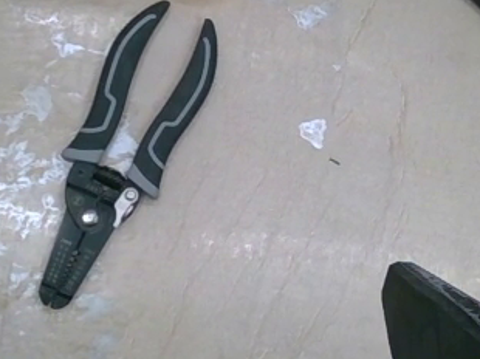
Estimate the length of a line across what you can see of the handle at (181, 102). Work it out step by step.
Actual span ≈ 9.8 cm
Edge pixels: (140, 188), (216, 32)
Span in the image = √((216 - 140)² + (188 - 32)²) = 174 px
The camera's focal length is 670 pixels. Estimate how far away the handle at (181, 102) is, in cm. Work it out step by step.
Distance = focal length · actual span / span in the image = 670 · 9.8 / 174 = 37.7 cm
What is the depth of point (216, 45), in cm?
37.7
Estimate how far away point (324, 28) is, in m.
0.397
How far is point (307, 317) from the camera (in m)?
0.368
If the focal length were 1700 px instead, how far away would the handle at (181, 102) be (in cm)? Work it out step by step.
Distance = focal length · actual span / span in the image = 1700 · 9.8 / 174 = 95.7 cm
